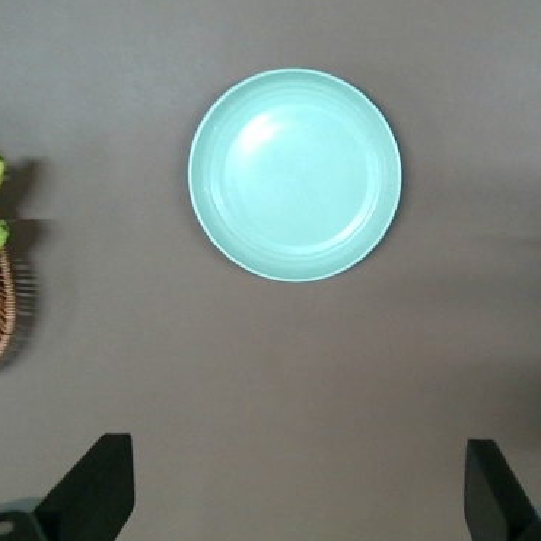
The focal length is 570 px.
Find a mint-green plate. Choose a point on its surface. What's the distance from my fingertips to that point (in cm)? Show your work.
Where the fingertips would meet: pixel (300, 470), depth: about 16.4 cm
Mint-green plate: pixel (293, 162), depth: about 54.4 cm
Forward = object depth - fingertip depth = 54.4 - 16.4 = 38.0 cm
Right of the fingertips: about -3.0 cm
Down from the fingertips: about -15.3 cm
Total distance = sqrt(forward^2 + right^2 + down^2) = sqrt(38.0^2 + (-3.0)^2 + (-15.3)^2) = 41.1 cm
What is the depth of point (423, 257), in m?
0.57
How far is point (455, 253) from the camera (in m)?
0.57
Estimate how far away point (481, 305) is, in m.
0.59
